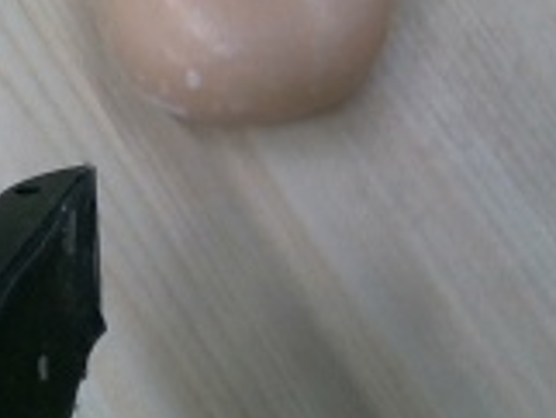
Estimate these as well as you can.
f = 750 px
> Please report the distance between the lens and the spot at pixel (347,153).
The spot at pixel (347,153) sits about 14.6 cm away.
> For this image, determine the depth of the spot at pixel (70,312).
The spot at pixel (70,312) sits about 8.6 cm away.
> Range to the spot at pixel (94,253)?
9.5 cm.
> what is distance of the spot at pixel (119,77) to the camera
The camera is 14.7 cm from the spot at pixel (119,77).
